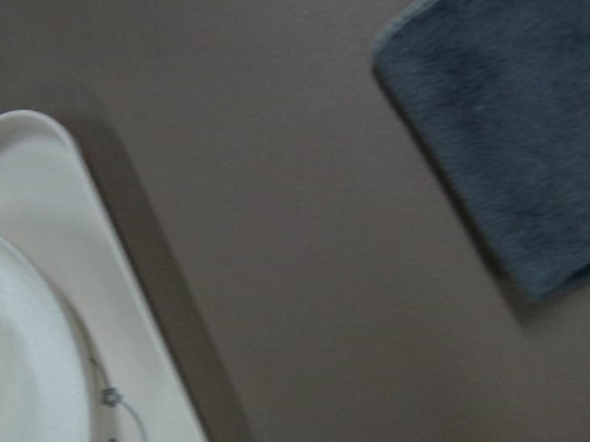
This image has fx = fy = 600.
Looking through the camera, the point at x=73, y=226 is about 28.3 centimeters away.
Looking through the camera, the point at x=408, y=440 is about 24.0 centimeters away.
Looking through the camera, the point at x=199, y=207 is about 27.0 centimeters away.
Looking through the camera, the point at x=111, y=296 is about 27.5 centimeters away.
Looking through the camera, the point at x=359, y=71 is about 25.7 centimeters away.
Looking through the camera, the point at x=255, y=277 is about 26.1 centimeters away.
